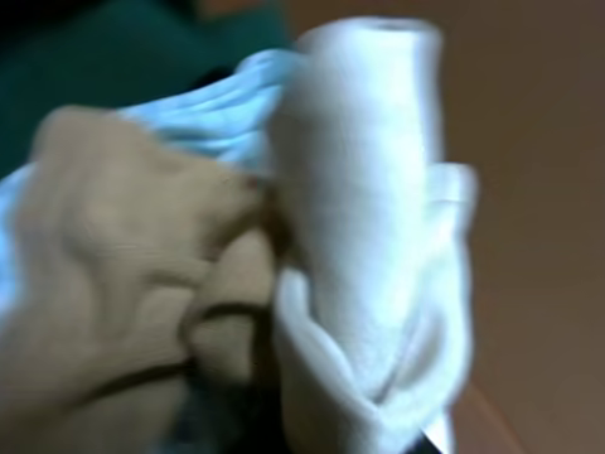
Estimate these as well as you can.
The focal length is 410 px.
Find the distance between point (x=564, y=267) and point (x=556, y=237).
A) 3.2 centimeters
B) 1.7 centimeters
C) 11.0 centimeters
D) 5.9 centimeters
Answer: A) 3.2 centimeters
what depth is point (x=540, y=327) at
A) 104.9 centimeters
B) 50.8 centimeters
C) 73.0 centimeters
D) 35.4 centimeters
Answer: D) 35.4 centimeters
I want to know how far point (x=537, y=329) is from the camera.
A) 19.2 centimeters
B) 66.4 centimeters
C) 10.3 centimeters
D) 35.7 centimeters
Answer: D) 35.7 centimeters
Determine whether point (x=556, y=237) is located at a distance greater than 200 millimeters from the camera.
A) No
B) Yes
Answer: B) Yes
